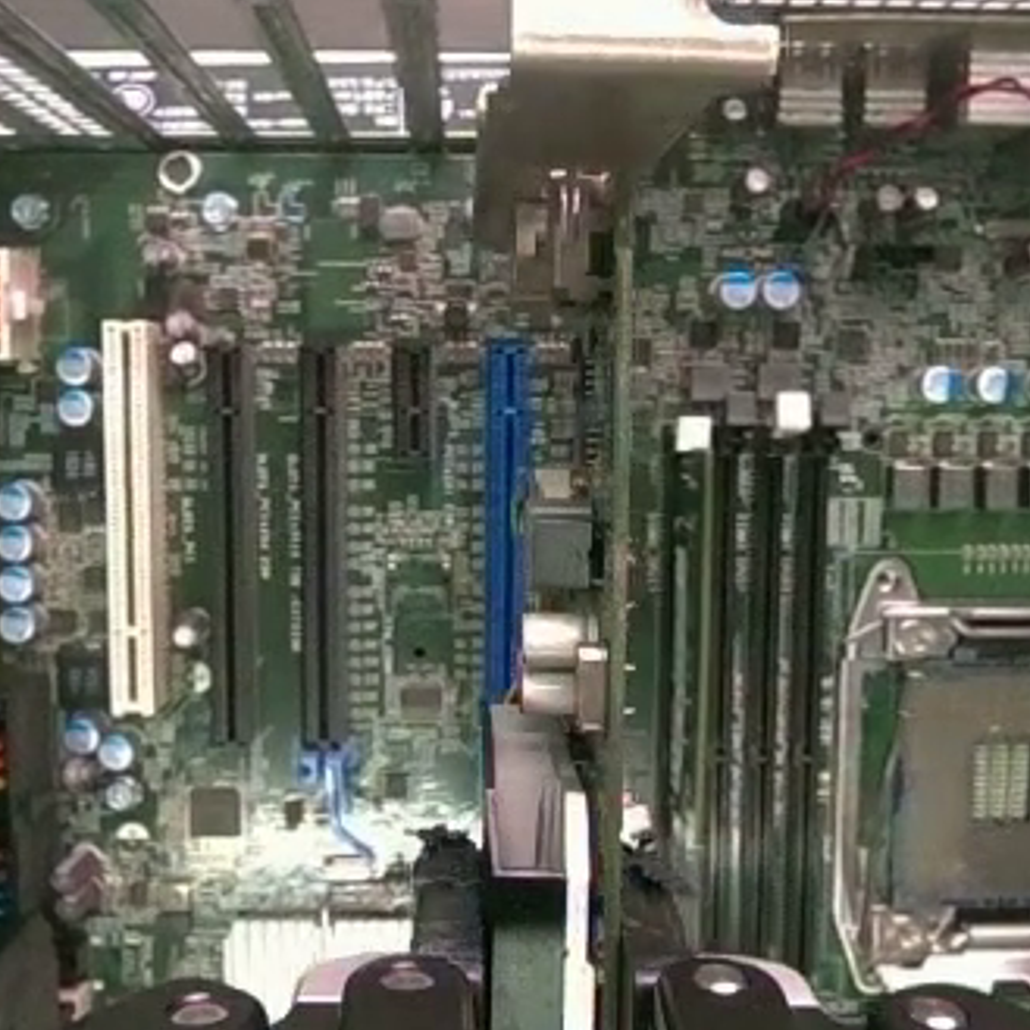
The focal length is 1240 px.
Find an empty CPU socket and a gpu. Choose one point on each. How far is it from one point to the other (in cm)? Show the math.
Empty CPU socket: at (1022, 756), depth ≈ 28.4 cm
Gpu: at (540, 853), depth ≈ 13.1 cm
Difference in the image plane ≈ 12.1 cm
Depth difference = 28.4 - 13.1 = 15.3 cm
Straight-line distance = √(difference in the image plane² + depth difference²) = √(12.1² + 15.3²) = 19.5 cm
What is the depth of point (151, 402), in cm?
26.5
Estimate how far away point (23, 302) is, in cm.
25.4
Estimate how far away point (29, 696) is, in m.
0.27
